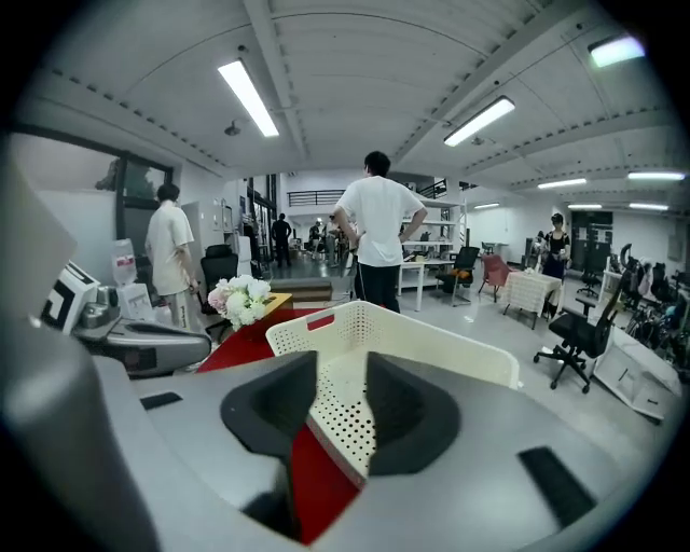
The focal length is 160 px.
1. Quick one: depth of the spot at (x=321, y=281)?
Somewhere near 3.402 meters.
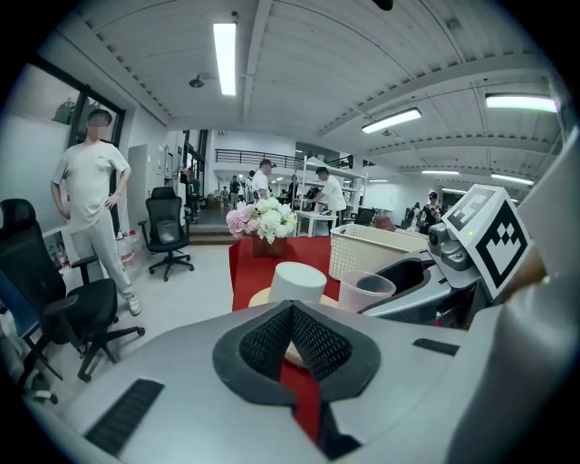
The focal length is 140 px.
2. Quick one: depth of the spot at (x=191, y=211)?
Somewhere near 3.153 meters.
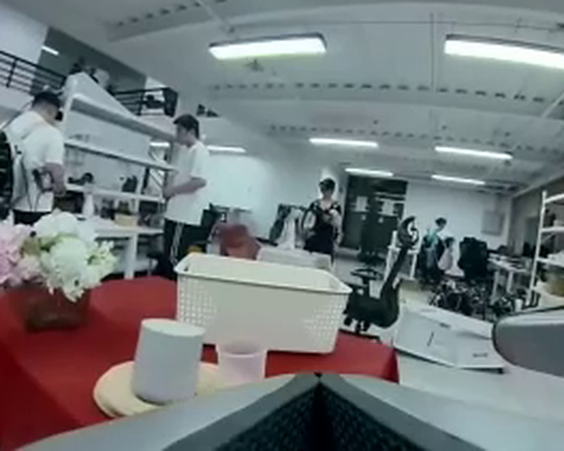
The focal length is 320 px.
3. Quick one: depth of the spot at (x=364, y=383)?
Somewhere near 0.098 meters.
